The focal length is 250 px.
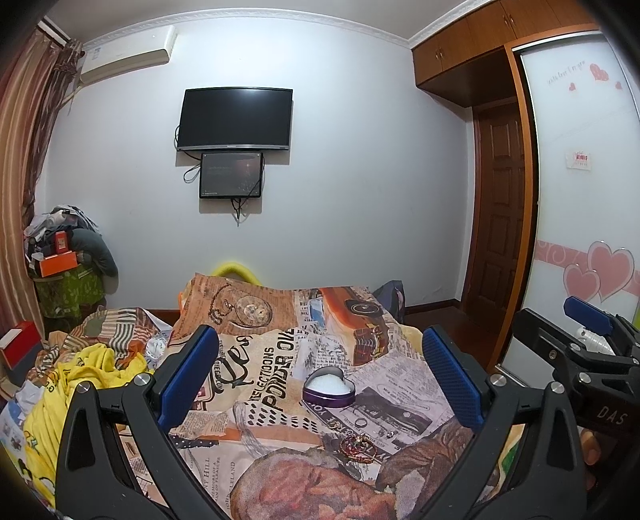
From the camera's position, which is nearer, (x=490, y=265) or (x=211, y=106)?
(x=211, y=106)

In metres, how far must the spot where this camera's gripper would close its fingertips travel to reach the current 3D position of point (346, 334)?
0.661

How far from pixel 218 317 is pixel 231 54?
5.704 ft

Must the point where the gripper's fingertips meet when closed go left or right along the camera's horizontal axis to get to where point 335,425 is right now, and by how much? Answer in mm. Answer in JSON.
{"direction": "right", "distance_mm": 26}

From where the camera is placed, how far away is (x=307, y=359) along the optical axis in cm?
52.9

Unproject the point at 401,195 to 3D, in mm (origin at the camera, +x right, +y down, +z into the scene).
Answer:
(628, -485, 1814)

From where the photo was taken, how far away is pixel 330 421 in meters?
0.366

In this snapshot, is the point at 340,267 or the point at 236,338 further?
the point at 340,267

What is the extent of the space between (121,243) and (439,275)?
103.69 inches

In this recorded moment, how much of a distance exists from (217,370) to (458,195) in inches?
90.53

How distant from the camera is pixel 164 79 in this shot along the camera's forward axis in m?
1.114

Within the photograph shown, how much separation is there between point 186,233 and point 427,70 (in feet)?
7.322

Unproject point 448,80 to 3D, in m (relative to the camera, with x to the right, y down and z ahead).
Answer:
(1.007, -1.403, 1.368)

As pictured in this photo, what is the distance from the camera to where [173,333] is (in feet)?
2.152

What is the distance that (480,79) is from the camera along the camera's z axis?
118.5 cm

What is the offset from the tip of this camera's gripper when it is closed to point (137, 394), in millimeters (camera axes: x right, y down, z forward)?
(-60, 10, -76)

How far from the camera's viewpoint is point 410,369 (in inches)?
20.29

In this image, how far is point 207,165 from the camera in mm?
1314

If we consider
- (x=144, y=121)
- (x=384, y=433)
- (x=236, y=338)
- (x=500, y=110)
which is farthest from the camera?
(x=500, y=110)

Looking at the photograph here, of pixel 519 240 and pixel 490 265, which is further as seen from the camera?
pixel 490 265

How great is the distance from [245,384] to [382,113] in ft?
6.288

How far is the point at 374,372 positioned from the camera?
1.684 ft

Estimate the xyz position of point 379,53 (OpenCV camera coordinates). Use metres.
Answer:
(0.488, -1.707, 1.488)

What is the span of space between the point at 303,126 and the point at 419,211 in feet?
3.725

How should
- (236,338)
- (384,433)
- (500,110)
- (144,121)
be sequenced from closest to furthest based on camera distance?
(384,433) < (236,338) < (144,121) < (500,110)

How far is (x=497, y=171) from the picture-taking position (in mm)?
1626

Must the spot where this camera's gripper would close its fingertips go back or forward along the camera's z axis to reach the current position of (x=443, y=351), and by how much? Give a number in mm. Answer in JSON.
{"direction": "back", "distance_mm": 42}
